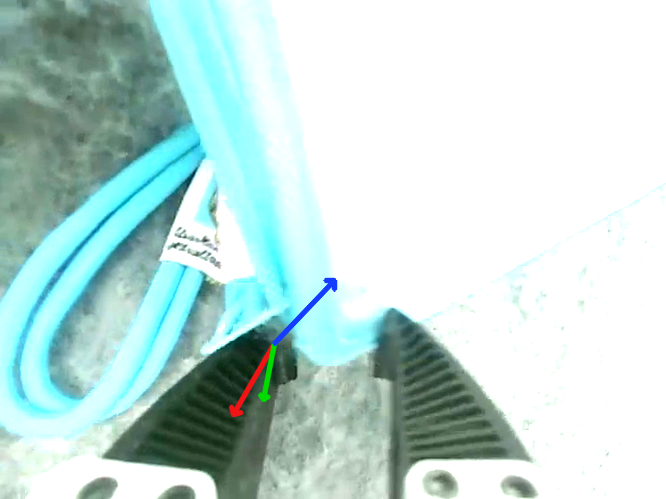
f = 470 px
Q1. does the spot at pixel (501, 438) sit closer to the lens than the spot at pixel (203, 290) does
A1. Yes.

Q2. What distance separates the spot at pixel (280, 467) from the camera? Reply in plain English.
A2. Around 5.8 inches.

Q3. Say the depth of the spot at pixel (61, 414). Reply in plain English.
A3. 4.4 inches.

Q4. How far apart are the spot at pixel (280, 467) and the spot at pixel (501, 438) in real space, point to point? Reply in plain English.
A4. Straight line: 3.4 inches.

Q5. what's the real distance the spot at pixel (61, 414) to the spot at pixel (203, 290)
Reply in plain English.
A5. About 1.7 inches apart.

